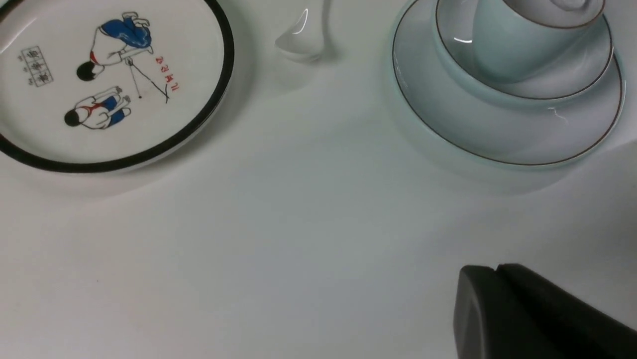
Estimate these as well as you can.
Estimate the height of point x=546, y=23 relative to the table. about 8.5 cm
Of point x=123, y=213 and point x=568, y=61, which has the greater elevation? point x=568, y=61
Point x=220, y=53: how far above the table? about 2.0 cm
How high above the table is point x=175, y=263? about 0.0 cm
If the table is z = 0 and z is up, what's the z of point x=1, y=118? about 1.5 cm
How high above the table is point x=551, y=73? about 3.4 cm
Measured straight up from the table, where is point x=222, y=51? about 2.2 cm
